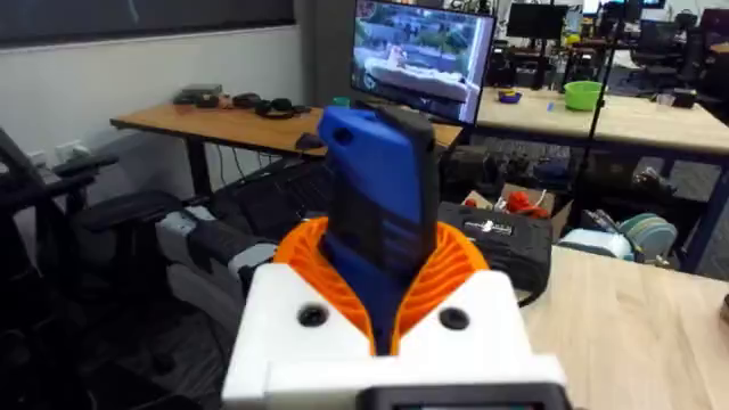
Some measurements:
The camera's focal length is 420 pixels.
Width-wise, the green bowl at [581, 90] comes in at 0.16 m.
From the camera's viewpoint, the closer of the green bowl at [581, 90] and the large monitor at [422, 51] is the large monitor.
